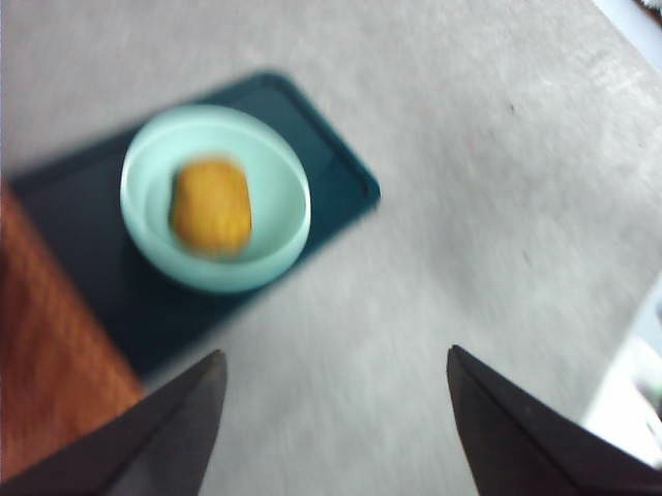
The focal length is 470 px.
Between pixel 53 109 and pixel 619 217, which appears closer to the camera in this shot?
pixel 53 109

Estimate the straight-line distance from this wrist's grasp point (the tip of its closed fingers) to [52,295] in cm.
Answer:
19.4

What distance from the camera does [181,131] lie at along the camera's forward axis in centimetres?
33.5

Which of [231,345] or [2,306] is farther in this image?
[231,345]

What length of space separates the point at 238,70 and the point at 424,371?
1.027 feet

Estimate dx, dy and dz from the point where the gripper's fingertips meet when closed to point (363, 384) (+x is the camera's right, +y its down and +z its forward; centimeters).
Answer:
(1.7, 7.3, 23.0)

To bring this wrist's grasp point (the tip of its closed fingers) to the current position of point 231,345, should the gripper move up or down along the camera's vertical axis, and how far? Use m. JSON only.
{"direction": "down", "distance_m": 0.039}

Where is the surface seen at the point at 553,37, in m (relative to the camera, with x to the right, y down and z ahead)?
(0.306, -0.301, 0.673)

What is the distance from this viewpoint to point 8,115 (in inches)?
13.29

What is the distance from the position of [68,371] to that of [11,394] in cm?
4.6

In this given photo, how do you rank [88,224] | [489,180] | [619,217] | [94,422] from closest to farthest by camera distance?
[94,422] → [88,224] → [489,180] → [619,217]

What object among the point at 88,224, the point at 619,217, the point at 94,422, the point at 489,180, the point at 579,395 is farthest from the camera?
the point at 619,217

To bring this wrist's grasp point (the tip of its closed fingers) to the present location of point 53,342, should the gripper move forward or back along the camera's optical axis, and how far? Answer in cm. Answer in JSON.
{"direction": "forward", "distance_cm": 12.8}

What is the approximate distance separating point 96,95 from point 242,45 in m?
0.145

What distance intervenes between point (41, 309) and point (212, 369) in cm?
18.9

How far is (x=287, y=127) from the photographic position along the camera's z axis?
16.73 inches

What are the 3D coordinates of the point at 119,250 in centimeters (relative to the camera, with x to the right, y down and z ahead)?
(-15.2, 0.1, 32.7)

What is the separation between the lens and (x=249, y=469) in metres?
0.302

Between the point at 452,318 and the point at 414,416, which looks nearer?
the point at 414,416

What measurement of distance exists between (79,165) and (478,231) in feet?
1.143

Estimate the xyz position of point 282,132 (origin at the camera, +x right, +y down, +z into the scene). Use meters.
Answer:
(-0.050, -0.104, 0.421)

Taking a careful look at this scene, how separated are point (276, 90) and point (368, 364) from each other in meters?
0.262

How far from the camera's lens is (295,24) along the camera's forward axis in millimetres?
487

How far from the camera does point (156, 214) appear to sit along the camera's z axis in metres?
0.334

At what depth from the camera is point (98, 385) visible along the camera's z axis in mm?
240

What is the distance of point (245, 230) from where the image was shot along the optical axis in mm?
333

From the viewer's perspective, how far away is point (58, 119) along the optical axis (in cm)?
35.1
